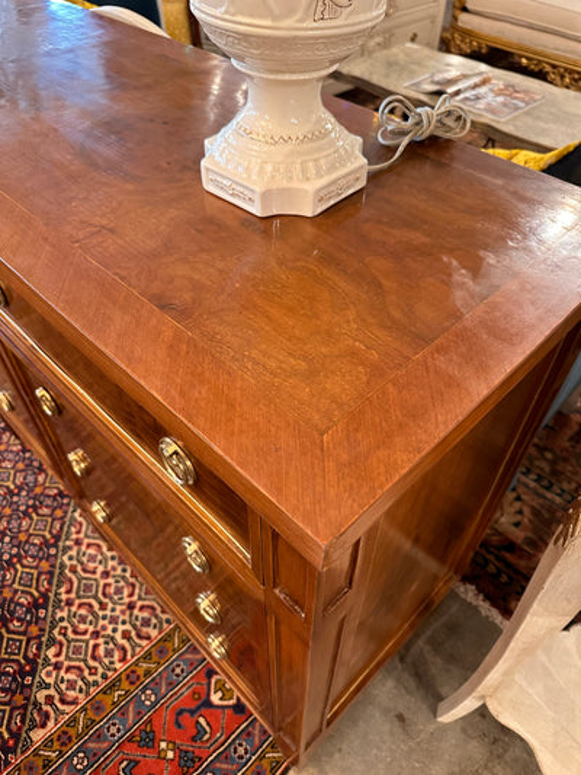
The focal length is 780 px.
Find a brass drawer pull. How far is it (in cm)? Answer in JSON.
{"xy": [176, 461], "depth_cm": 82.9}
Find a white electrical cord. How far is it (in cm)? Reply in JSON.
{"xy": [417, 124], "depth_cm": 101.7}
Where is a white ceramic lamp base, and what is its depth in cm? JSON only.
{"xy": [283, 151], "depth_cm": 89.2}
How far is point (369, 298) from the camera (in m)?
0.83
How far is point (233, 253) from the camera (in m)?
0.88
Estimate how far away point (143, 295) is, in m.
0.83
